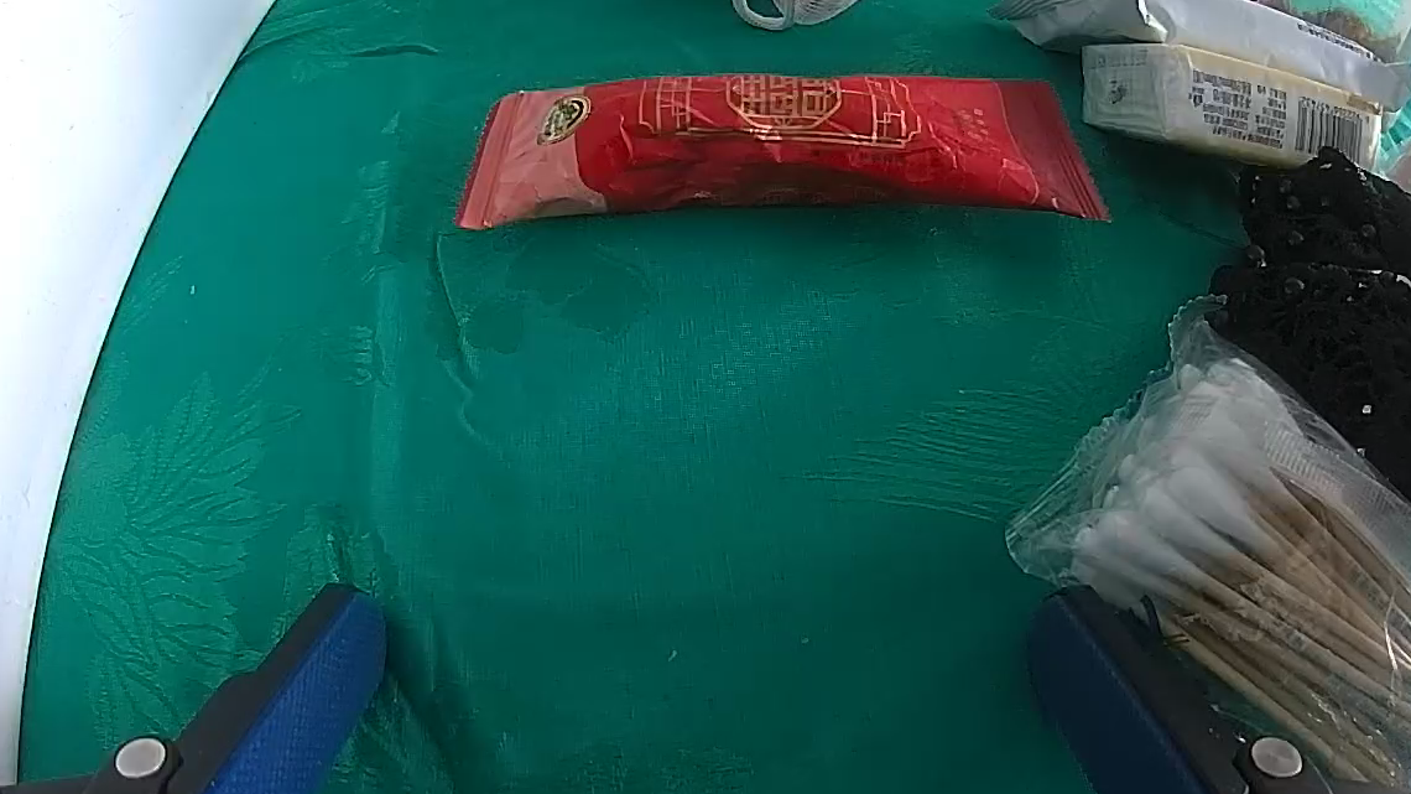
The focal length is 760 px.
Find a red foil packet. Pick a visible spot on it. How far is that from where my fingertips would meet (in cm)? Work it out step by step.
Where the fingertips would meet: at (702, 570), depth ≈ 13.1 cm
Red foil packet: at (668, 139), depth ≈ 14.1 cm
Ahead = object depth − fingertip depth = 14.1 − 13.1 = 1.0 cm
Right of the fingertips ≈ -0.6 cm
Down from the fingertips ≈ -7.9 cm
Distance = √(ahead² + right² + down²) = √(1.0² + (-0.6)² + (-7.9)²) = 8.0 cm
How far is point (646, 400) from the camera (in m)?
0.132
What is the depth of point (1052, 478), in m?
0.122
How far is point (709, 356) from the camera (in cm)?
13.7
